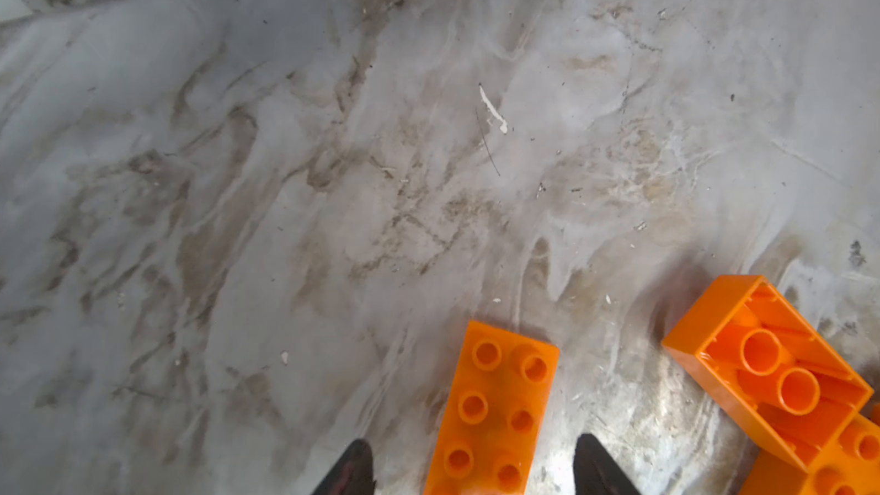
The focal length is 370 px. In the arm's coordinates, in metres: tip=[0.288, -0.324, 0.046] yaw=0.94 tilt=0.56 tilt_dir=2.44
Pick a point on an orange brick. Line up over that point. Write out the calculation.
Orange brick: pixel (506, 367)
Going straight down, the gripper lands at: (464, 428)
Error right in the picture ≈ 0.014 m
Error up in the picture ≈ 0.019 m
Picture right, in the arm's axes = (cos(yaw), sin(yaw)) = (cos(0.94), sin(0.94)) = (0.590, 0.808)
Picture up, in the arm's axes = (-sin(yaw), cos(yaw)) = (-0.808, 0.590)
Move = error right × picture right + error up × picture up = 0.014 × (0.590, 0.808) + 0.019 × (-0.808, 0.590) = (-0.007, 0.023) m
Goal = tip + move = (0.288, -0.324) + (-0.007, 0.023) = (0.281, -0.301) m
Distance to move = √((-0.007)² + 0.023²) = 0.024 m
Lined up already (within 0.02 m)? 0.024 ≥ 0.02, so no
